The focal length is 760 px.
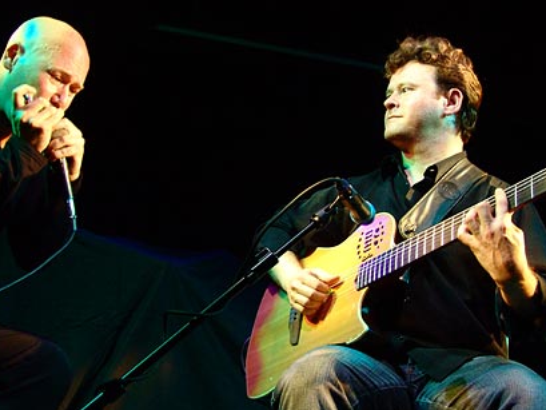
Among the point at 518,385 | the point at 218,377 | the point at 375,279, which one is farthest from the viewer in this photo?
the point at 218,377

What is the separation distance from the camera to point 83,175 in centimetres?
460

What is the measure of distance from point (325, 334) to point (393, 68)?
1473 mm

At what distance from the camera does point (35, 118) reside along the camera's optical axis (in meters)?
2.92

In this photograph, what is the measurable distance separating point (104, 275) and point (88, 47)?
1428mm

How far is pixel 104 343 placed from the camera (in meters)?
4.04

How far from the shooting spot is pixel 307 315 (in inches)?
122

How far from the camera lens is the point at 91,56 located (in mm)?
4645

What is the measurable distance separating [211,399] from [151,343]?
441 mm

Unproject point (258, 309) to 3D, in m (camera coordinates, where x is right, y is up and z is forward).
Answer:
(-0.07, -0.53, 3.88)

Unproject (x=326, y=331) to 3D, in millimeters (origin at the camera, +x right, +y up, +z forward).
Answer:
(206, -489, 2960)

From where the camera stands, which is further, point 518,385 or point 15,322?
point 15,322

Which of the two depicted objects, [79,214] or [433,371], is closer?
[433,371]

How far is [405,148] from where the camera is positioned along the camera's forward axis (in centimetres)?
346

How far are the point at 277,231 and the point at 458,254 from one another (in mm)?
865

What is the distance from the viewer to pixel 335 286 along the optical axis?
307 cm

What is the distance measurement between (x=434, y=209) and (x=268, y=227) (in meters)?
0.68

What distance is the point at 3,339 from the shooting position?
3159 millimetres

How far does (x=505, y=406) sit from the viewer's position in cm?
233

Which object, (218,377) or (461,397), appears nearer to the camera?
(461,397)

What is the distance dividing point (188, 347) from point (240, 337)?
11.0 inches

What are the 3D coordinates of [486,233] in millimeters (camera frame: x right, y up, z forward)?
(715, -94, 2552)

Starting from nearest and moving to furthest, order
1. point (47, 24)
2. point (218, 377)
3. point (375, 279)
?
1. point (375, 279)
2. point (47, 24)
3. point (218, 377)
